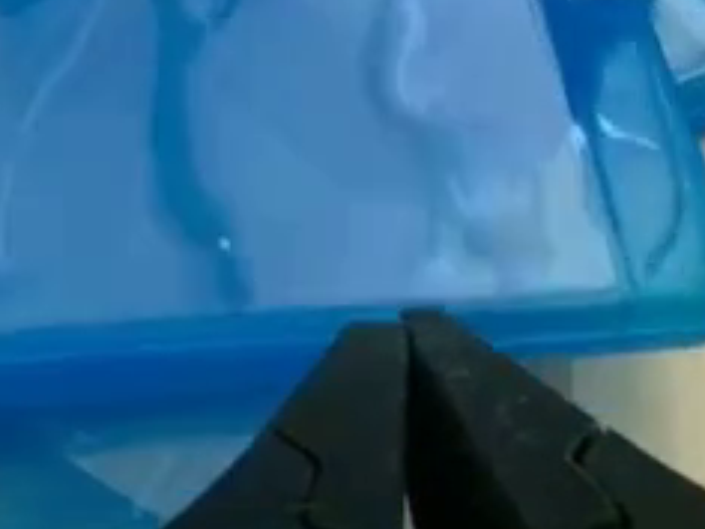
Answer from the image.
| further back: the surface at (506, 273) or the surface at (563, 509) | surface at (506, 273) |
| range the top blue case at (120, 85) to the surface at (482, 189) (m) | 0.06 |
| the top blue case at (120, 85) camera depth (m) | 0.15 |
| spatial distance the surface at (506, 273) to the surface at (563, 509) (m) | 0.07 |
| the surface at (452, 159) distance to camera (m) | 0.14 |
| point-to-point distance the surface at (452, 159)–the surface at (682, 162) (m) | 0.03 |
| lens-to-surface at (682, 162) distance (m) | 0.15 |
